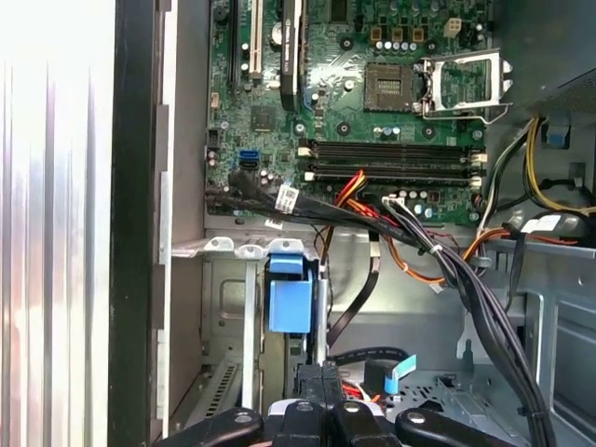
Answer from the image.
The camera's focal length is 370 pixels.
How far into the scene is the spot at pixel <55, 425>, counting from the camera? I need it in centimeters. 35.2
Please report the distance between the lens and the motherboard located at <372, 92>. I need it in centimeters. 32.3
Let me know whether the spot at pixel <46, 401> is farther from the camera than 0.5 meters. No
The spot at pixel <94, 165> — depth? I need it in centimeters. 34.3
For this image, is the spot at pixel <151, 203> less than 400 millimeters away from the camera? Yes
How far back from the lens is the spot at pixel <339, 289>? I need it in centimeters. 34.6
